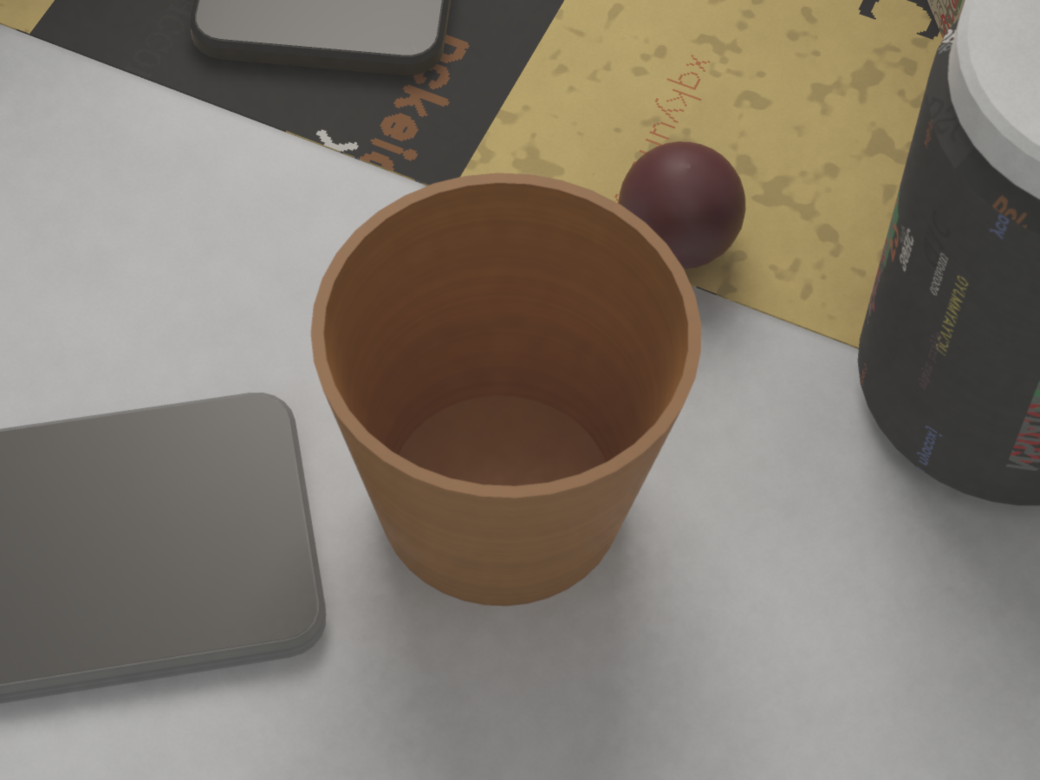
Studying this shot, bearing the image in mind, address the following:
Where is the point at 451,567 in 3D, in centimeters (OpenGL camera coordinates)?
(-1.7, -4.3, -57.1)

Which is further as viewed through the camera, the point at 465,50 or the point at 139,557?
the point at 465,50

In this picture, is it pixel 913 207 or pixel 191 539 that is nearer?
pixel 913 207

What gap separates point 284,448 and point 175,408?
3.1 centimetres

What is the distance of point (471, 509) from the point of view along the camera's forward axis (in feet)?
1.73

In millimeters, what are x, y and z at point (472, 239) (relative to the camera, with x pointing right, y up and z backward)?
(-12, 37, -579)

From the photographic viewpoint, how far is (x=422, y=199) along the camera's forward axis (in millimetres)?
563

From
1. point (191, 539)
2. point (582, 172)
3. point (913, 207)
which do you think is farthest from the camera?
point (582, 172)

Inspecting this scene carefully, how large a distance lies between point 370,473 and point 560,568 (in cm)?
5.9

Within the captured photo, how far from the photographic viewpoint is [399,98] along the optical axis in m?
0.68

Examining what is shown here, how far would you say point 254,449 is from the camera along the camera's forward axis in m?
0.61

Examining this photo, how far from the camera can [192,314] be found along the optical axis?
0.64 m

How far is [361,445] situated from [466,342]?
0.08 metres

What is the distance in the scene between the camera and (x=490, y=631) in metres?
0.59

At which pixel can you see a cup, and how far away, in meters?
(504, 376), 0.616 meters

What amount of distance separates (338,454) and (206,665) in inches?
2.76

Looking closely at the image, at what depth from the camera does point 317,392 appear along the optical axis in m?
0.63

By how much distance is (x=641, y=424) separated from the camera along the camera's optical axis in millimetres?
581
